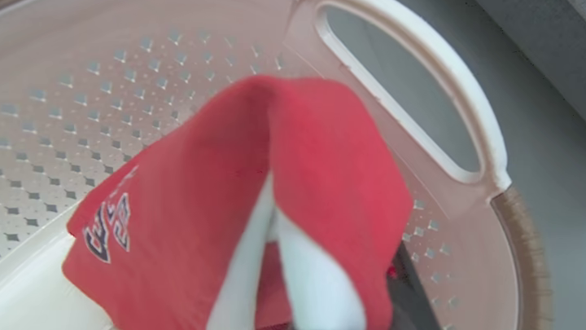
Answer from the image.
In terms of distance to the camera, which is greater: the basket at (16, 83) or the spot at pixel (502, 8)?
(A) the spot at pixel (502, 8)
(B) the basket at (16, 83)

(A) the spot at pixel (502, 8)

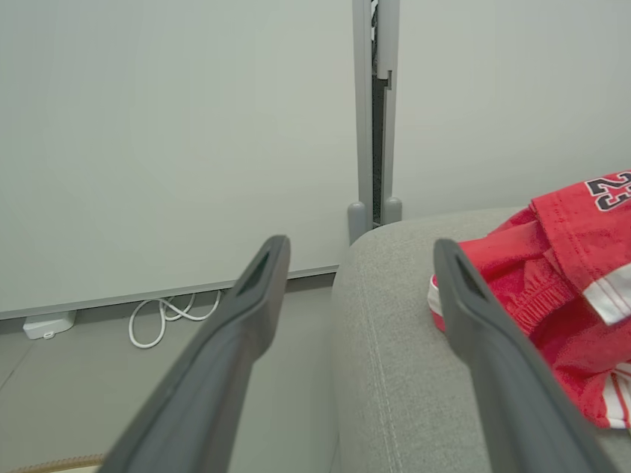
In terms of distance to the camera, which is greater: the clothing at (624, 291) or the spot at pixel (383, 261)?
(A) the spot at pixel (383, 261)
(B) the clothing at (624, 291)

(A) the spot at pixel (383, 261)

